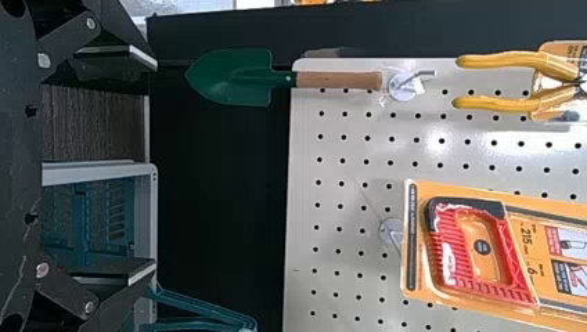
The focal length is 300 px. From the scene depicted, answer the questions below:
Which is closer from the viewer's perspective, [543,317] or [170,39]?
[543,317]

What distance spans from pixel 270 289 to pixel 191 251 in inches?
5.79

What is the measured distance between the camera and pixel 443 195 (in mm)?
305

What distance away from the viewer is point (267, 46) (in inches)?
17.80

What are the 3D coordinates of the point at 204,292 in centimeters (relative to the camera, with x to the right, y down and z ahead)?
(-15.1, 21.6, 50.2)

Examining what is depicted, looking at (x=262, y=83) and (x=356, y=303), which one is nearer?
(x=262, y=83)

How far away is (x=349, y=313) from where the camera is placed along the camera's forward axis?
0.385 metres

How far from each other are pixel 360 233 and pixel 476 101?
7.78 inches

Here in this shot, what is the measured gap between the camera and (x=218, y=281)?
495 mm

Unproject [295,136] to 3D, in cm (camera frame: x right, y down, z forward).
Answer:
(0.2, -3.7, 38.4)

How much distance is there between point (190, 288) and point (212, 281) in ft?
0.148

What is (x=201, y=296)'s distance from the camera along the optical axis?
1.655ft

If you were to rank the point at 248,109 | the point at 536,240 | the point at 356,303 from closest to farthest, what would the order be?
the point at 536,240 → the point at 356,303 → the point at 248,109

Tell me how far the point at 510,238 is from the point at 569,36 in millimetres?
285

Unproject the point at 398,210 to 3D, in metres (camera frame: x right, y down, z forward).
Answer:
(0.128, 0.057, 0.368)

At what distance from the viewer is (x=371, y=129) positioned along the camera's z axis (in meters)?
0.368

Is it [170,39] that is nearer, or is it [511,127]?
[511,127]

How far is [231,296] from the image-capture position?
49.1 centimetres

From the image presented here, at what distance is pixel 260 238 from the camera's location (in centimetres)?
47.3

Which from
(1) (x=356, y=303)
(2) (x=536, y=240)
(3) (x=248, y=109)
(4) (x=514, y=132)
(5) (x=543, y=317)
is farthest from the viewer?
(3) (x=248, y=109)

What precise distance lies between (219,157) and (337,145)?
203 mm

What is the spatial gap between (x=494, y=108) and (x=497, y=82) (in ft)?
0.349

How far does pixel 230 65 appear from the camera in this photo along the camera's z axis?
334mm
